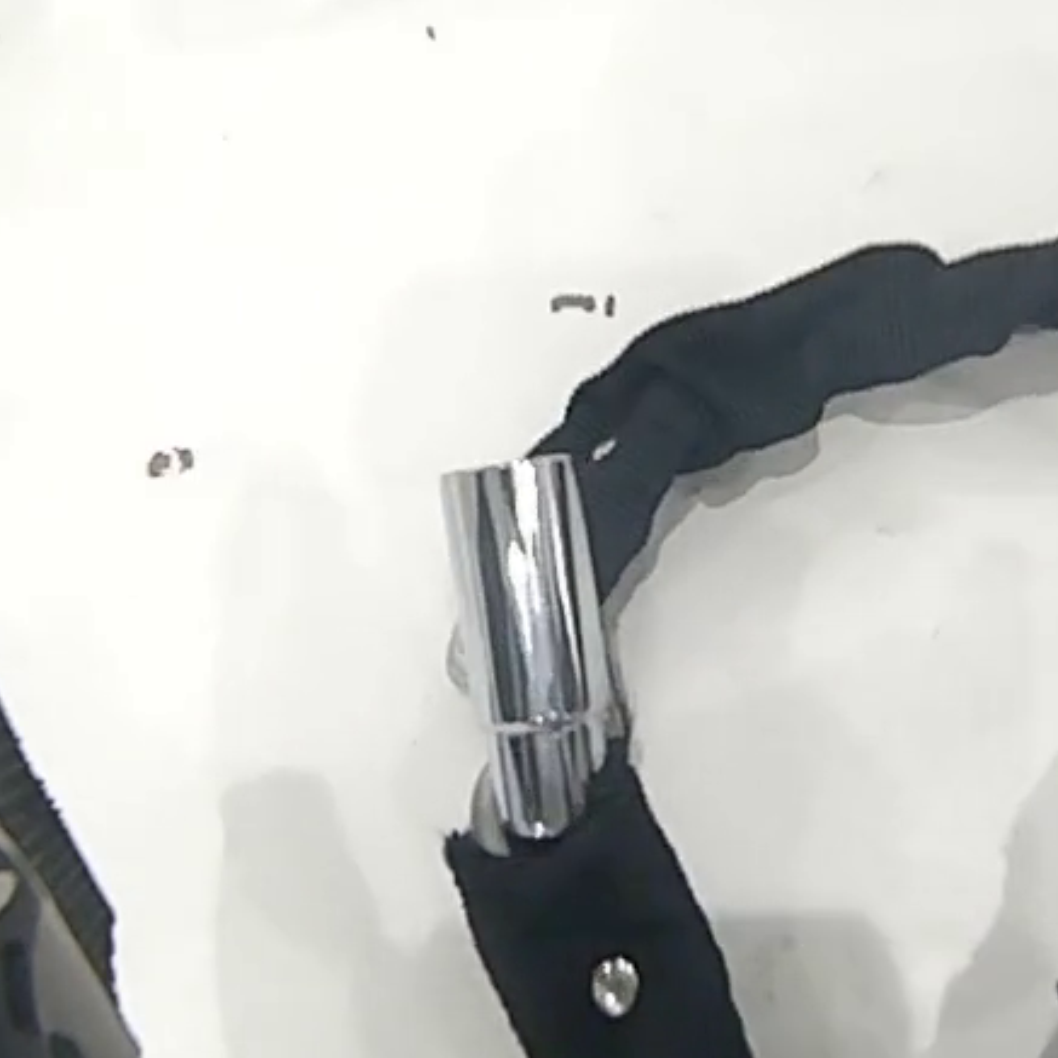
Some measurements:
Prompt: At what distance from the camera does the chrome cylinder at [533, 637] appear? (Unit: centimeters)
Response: about 14.5 centimeters

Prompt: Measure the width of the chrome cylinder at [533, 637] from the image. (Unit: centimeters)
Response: about 2.0 centimeters

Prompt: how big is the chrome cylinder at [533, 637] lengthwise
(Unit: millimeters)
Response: about 47 millimeters

